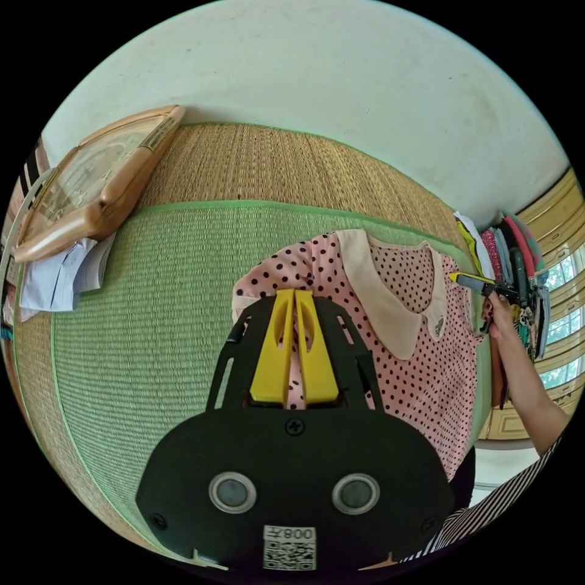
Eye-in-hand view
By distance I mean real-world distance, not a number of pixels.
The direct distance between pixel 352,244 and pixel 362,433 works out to 21.5cm.
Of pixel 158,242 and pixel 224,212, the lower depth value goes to pixel 158,242.
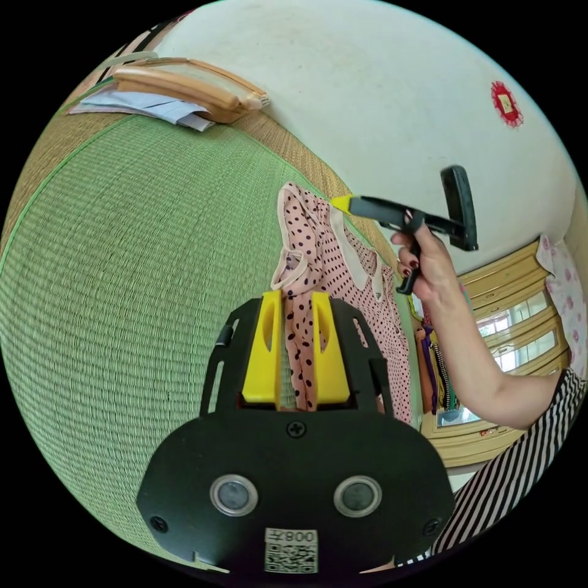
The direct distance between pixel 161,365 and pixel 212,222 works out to 14.0cm.
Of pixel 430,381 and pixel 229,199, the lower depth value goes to pixel 229,199.
